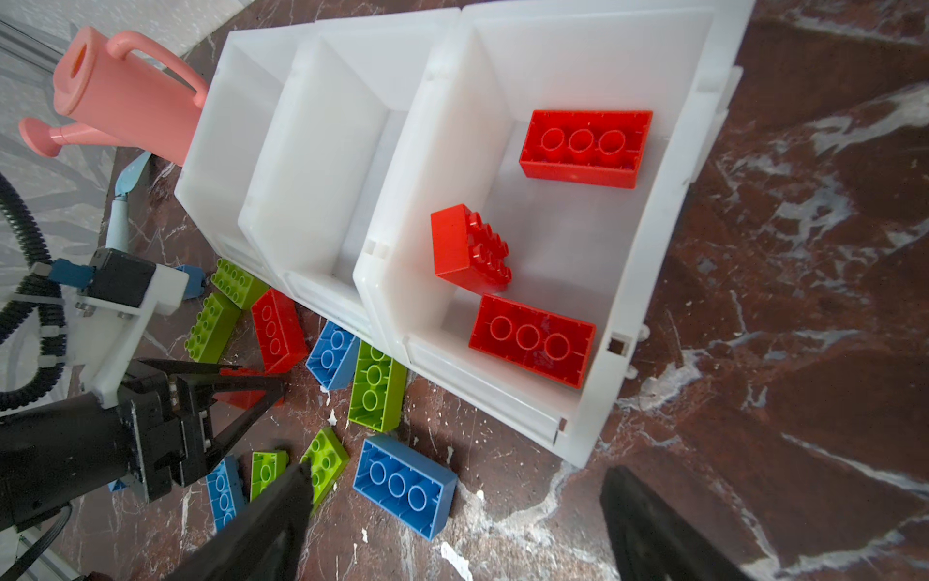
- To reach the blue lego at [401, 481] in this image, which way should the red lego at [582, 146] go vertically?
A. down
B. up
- A
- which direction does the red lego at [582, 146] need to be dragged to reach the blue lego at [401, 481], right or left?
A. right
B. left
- B
